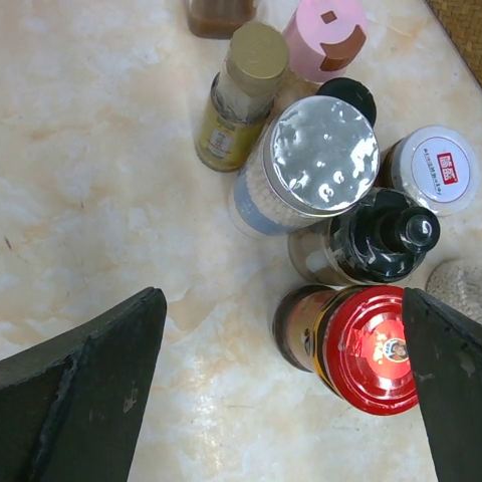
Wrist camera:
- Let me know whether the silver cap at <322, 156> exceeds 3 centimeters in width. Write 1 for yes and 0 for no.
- 1
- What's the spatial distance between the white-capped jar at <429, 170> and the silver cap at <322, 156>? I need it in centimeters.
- 10.8 centimeters
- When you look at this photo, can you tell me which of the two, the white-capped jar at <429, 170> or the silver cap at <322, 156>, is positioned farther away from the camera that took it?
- The white-capped jar
